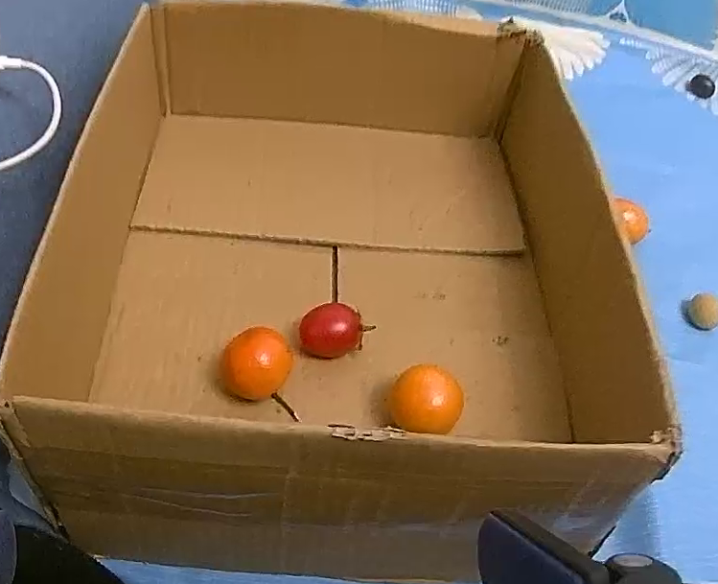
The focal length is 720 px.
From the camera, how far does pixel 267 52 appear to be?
500 millimetres

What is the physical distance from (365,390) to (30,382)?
182mm

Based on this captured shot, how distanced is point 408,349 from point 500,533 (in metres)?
0.284

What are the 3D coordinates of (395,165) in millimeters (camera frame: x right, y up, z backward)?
(28, 93, -523)

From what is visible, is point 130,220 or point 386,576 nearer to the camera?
point 386,576

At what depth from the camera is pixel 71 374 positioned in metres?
0.333

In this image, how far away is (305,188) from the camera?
0.496 metres

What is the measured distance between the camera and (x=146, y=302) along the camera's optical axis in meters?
0.413

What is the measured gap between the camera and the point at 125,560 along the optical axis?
0.336 m

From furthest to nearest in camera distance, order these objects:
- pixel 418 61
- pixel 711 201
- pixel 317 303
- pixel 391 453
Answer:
pixel 711 201 > pixel 418 61 > pixel 317 303 > pixel 391 453

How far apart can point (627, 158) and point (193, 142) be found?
0.377 meters

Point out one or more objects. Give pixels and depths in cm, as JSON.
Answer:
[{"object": "open cardboard box", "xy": [339, 459], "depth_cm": 26.4}, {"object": "red fruit", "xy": [330, 330], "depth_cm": 38.7}]

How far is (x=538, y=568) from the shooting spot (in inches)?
4.55

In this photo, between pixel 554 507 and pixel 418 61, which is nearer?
pixel 554 507

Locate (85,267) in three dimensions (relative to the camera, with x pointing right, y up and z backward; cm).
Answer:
(-14.3, 1.4, -35.7)

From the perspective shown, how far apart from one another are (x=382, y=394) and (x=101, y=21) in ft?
1.084

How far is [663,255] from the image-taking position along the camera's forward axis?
1.742 feet

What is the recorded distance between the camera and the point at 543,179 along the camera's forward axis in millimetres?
461
